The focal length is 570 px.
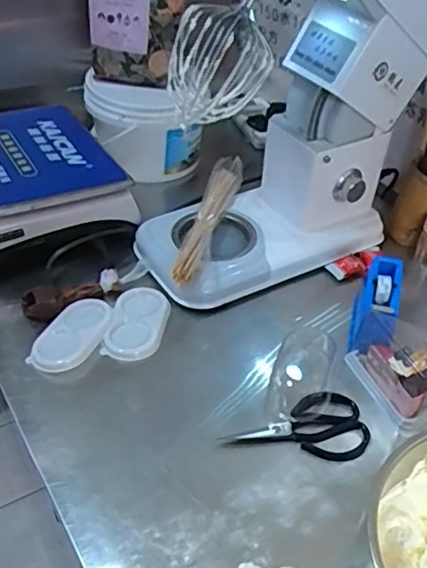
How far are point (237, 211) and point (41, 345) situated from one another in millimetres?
406

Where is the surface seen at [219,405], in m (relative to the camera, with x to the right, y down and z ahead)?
(0.007, 0.162, 0.738)

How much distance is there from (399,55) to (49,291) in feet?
1.973

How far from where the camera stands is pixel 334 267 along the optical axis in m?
0.965

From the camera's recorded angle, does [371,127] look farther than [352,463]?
Yes

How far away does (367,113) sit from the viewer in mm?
907

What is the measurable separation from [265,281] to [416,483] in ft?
1.495

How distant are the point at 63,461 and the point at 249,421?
0.239 meters

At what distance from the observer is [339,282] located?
97.0cm

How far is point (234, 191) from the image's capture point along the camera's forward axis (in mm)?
1042

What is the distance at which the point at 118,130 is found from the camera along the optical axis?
3.538 ft

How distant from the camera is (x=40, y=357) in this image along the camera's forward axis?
78.6 centimetres

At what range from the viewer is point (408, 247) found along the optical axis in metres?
1.039

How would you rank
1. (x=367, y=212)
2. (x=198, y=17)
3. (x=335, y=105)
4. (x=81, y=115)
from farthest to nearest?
(x=81, y=115) → (x=367, y=212) → (x=335, y=105) → (x=198, y=17)

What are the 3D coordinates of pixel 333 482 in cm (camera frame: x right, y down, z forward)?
(14.6, 24.4, 67.4)

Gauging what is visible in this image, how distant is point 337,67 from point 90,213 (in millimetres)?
428

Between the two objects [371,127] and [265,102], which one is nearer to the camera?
[371,127]

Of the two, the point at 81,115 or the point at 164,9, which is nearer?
the point at 164,9

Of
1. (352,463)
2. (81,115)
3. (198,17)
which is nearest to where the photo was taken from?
(352,463)

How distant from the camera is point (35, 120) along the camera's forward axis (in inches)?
42.60

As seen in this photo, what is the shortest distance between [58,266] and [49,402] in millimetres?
281

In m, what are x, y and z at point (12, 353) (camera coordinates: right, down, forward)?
(-0.292, 0.104, 0.830)

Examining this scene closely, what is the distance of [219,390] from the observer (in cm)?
75.5
